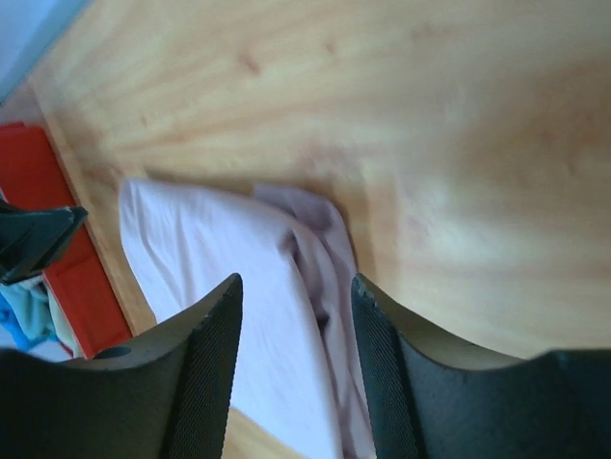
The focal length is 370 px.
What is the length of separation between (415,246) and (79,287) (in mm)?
549

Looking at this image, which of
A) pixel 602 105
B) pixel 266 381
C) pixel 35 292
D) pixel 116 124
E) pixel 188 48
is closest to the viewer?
pixel 602 105

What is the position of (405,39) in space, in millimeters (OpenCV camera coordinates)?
(39, -75, 146)

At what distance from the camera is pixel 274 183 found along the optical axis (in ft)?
0.76

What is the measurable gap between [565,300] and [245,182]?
18.7 centimetres

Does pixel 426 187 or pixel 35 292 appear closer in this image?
pixel 426 187

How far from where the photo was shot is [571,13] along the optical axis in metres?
0.11

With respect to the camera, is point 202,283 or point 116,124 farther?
point 116,124

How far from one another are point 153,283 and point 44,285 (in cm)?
33.2

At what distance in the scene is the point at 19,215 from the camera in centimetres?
35.8

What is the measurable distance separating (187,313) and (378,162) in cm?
11.6

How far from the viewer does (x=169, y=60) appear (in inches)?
9.90

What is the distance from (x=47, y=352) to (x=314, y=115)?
83.0 centimetres

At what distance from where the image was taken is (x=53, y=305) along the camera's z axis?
561 mm

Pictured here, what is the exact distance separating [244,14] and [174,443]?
7.73 inches

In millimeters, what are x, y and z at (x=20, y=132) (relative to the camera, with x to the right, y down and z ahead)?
(-379, -129, 485)

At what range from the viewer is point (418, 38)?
142 mm

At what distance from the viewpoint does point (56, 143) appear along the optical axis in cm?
49.3

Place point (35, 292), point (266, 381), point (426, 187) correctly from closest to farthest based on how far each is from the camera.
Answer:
point (426, 187) → point (266, 381) → point (35, 292)

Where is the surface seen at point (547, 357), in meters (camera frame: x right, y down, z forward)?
(0.024, 0.013, 0.037)

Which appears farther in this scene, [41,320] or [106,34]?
[41,320]

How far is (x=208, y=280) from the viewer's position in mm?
282

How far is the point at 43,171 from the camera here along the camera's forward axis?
0.51 m
